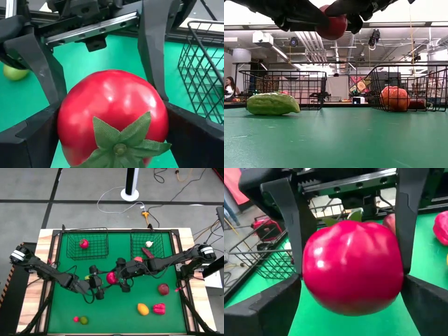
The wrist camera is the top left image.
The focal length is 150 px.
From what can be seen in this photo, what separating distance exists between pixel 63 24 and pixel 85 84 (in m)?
0.079

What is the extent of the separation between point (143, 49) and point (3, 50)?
0.430 ft

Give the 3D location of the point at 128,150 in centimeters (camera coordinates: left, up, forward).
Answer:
(-0.9, -3.5, 8.1)

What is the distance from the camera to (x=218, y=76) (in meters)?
0.244

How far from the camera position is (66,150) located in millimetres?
85

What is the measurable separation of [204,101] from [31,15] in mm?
569

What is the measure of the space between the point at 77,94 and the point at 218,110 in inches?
14.78

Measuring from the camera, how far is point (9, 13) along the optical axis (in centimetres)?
40.6

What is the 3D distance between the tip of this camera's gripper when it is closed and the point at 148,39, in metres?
0.062

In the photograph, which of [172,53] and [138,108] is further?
[172,53]

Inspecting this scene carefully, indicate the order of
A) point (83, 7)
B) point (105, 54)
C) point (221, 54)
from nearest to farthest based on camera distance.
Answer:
point (83, 7)
point (105, 54)
point (221, 54)

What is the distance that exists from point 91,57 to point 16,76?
0.635ft

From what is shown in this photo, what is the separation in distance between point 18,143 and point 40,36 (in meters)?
0.116

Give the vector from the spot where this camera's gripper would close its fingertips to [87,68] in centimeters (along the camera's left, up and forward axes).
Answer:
(6.7, 5.9, 28.6)

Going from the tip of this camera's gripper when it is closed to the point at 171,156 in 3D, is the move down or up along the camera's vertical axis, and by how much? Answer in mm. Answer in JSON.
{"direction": "down", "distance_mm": 115}

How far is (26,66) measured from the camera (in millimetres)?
140

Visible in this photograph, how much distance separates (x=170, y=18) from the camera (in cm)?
14.8

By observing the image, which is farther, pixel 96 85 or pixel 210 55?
pixel 210 55

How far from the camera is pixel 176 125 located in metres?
0.087

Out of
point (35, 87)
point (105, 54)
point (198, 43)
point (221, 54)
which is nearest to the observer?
point (198, 43)

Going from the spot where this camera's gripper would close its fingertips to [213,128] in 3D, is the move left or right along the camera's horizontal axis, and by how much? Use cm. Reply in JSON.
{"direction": "right", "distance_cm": 4.2}

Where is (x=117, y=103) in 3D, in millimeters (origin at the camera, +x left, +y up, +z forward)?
(-3, -10, 81)

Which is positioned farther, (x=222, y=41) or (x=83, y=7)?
(x=222, y=41)

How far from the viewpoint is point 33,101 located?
12.55 inches

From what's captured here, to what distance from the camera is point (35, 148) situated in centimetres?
6.5

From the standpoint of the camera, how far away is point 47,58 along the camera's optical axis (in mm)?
129

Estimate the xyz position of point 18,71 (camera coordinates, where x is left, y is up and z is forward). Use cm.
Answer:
(21.2, 2.9, 32.6)
